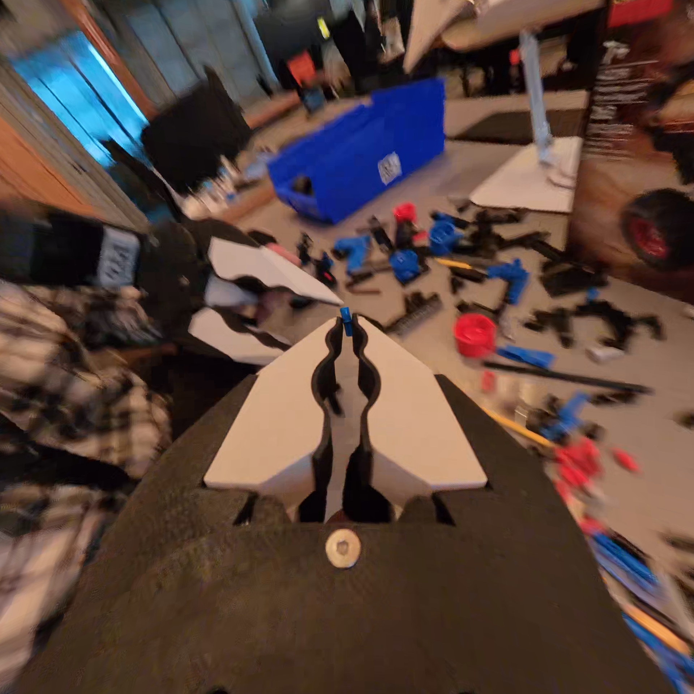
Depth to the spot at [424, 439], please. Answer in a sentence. In this image, the depth of the spot at [424, 439] is roughly 0.073 m.
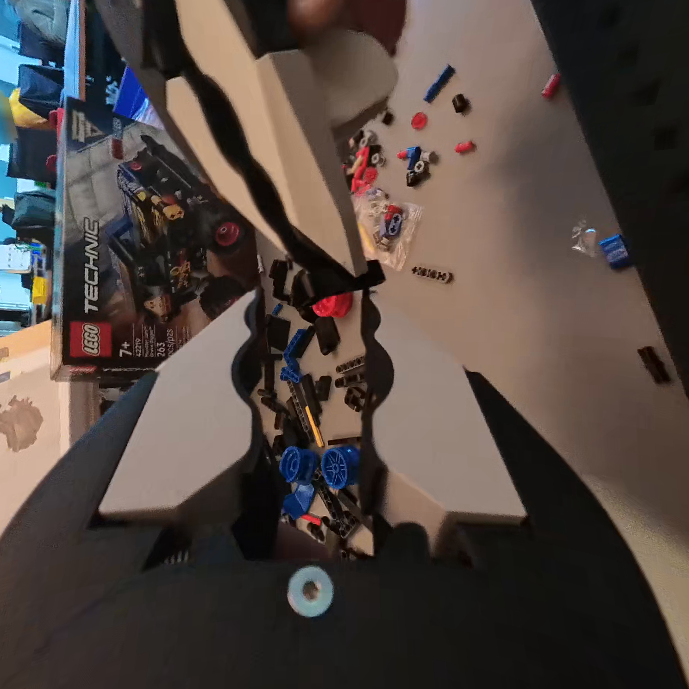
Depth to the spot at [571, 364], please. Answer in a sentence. In this image, the depth of the spot at [571, 364] is roughly 0.198 m.
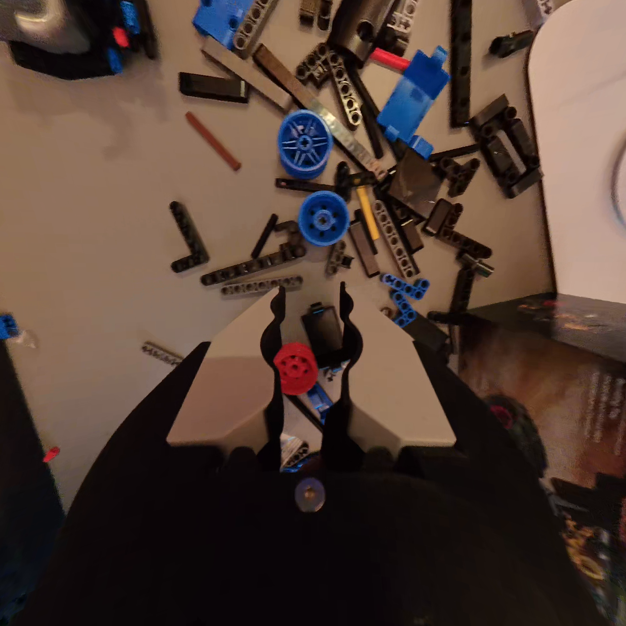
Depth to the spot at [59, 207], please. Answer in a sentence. In this image, the depth of the spot at [59, 207] is roughly 0.163 m.
